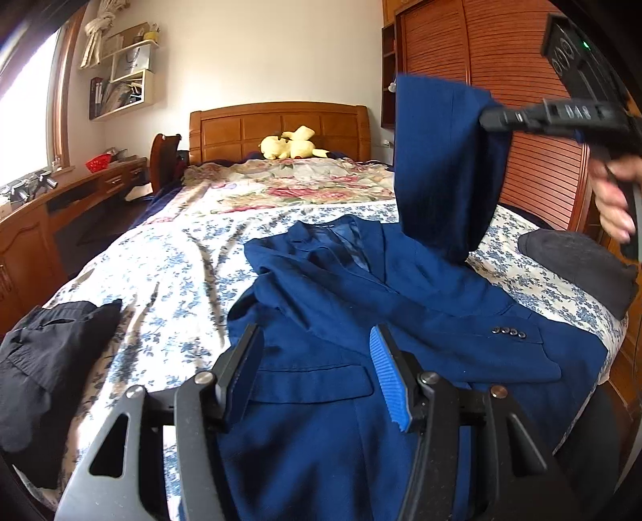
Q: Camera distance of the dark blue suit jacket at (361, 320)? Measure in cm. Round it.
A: 31 centimeters.
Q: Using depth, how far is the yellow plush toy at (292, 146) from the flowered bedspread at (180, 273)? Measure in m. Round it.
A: 1.45 meters.
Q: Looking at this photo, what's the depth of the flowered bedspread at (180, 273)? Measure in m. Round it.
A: 0.44 meters.
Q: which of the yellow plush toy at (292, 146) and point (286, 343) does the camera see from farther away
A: The yellow plush toy at (292, 146).
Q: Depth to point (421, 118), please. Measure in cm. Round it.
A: 20 centimeters.
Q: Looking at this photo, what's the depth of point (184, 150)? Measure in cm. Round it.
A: 159 centimeters.
